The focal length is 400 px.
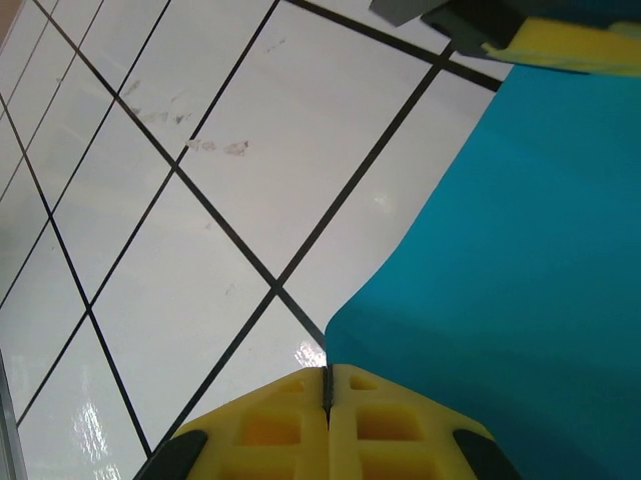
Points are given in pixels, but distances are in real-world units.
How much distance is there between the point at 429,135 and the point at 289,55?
0.274 ft

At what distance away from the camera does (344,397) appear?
0.07m

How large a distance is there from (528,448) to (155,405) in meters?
0.15

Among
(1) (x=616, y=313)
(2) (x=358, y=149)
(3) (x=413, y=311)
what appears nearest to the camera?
(1) (x=616, y=313)

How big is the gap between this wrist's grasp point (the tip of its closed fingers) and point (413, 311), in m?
0.04

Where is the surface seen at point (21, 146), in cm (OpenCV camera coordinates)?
(-26.7, -8.8, 35.0)

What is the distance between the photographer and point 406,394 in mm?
75

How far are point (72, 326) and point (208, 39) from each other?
7.35 inches

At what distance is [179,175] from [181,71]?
66 mm

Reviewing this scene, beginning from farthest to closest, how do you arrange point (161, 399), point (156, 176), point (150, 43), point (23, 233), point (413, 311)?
1. point (23, 233)
2. point (150, 43)
3. point (156, 176)
4. point (161, 399)
5. point (413, 311)

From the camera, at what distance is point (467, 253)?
0.373ft

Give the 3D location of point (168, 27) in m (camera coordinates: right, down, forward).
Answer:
(-0.094, -0.135, 0.244)

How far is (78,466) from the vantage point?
0.21 meters

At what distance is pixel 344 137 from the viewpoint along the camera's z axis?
5.95 inches

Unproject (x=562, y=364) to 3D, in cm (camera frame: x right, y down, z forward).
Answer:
(5.8, 2.9, 9.5)

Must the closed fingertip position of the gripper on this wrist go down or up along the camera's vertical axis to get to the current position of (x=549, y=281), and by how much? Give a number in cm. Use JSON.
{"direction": "up", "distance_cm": 2.5}

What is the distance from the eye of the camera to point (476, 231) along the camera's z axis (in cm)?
11.4

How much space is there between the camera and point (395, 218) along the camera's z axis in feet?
0.43

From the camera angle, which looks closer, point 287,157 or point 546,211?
point 546,211

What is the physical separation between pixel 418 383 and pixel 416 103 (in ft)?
0.30

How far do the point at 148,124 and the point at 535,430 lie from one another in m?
0.24

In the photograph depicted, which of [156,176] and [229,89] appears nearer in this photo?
[229,89]

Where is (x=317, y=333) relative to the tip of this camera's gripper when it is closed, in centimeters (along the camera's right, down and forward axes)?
(-0.3, -0.3, 4.7)

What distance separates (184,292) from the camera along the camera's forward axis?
0.608ft

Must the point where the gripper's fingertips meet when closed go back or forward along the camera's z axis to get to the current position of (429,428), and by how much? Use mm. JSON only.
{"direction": "back", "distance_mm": 30}

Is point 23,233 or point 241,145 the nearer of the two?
point 241,145

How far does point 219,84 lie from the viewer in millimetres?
202
